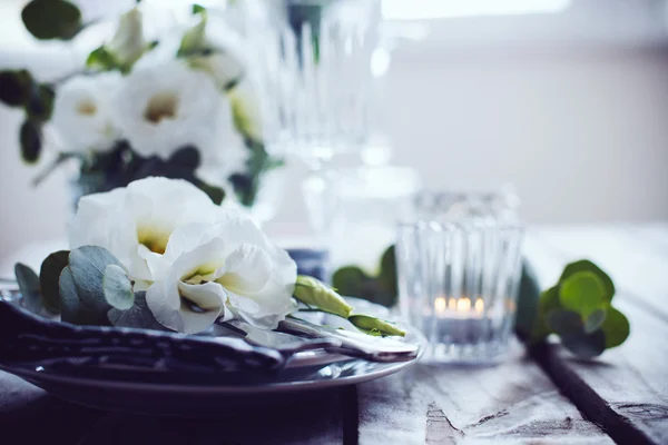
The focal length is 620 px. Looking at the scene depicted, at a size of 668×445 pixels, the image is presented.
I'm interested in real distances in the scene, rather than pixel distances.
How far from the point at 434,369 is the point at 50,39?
0.42 m

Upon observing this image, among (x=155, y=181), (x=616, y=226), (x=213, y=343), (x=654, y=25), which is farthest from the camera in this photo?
(x=654, y=25)

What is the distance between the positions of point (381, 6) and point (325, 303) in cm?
38

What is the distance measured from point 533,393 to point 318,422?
0.14 m

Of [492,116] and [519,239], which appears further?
[492,116]

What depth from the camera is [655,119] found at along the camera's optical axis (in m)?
1.89

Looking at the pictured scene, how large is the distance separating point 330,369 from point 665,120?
1918 mm

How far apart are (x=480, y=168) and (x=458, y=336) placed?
1.60 m

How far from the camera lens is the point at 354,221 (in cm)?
81

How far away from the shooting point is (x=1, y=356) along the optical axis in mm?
286

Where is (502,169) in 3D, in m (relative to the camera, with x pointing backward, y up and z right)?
(-1.95, 0.17, 0.53)

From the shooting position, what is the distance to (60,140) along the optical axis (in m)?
0.55

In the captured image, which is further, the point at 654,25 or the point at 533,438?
the point at 654,25

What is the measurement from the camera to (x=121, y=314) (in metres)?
0.30

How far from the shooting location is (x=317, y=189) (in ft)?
2.25

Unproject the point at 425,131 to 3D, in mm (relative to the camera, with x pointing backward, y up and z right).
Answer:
(-1975, 289, 292)

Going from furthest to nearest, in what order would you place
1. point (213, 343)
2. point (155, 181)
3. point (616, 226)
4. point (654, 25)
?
point (654, 25)
point (616, 226)
point (155, 181)
point (213, 343)

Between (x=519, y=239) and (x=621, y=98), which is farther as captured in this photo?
(x=621, y=98)

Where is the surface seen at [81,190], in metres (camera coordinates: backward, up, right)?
(-0.58, 0.03, -0.24)

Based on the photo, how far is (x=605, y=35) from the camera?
182cm

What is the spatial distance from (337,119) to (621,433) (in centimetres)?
44

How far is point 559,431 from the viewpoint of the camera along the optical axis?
12.1 inches

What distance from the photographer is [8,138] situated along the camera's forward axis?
1.94 m
